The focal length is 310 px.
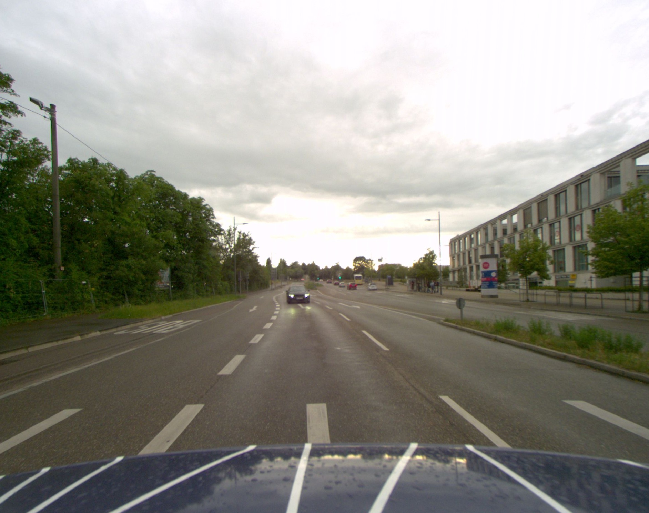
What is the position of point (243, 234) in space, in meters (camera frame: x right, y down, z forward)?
(-16.65, -4.15, 63.61)

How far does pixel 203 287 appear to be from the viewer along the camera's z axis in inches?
1489

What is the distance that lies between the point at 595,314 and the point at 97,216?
28.9 m

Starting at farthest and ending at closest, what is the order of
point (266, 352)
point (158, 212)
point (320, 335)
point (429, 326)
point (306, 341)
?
point (158, 212) → point (429, 326) → point (320, 335) → point (306, 341) → point (266, 352)

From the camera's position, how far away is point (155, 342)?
9.82 m

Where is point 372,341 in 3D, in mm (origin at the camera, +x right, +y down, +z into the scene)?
(1288, 2348, 8521)

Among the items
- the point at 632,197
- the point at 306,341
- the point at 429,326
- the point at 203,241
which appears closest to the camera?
the point at 306,341

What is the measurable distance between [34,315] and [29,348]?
7976 millimetres

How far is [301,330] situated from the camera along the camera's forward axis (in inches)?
434

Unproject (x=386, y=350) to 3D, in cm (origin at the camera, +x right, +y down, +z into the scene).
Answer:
(146, 226, 736)

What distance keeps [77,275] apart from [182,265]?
13.8m

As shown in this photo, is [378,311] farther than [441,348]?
Yes

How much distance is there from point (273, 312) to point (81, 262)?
40.6 ft

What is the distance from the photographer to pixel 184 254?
34.9 m

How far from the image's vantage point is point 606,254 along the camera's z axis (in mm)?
16823

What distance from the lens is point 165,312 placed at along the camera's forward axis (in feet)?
56.0

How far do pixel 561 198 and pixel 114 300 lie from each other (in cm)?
5593

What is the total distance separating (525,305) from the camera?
21.7 meters

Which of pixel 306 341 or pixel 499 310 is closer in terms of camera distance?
pixel 306 341

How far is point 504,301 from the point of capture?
25109 mm

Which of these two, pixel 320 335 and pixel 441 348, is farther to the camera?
pixel 320 335

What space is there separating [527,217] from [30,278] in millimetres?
63907

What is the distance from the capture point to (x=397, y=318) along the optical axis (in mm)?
14558
